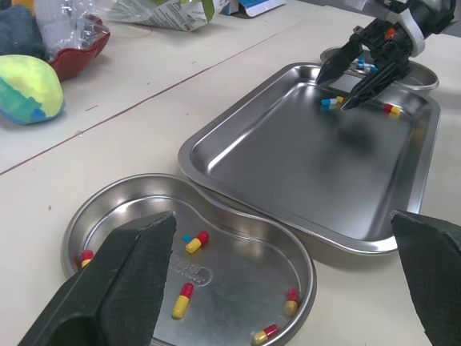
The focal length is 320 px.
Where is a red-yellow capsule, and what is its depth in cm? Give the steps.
Position in the image: (187, 290)
Opposite edges: (175, 318), (190, 283)
Apparent size = √((190 - 175)² + (318 - 283)²) = 38 px
True size ≈ 2.3 cm
Distance from the camera = focal length × true size / apparent size = 320 × 2.3 / 38 = 19.4 cm
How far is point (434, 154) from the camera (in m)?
0.346
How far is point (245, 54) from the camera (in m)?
0.519
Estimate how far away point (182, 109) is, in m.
0.376
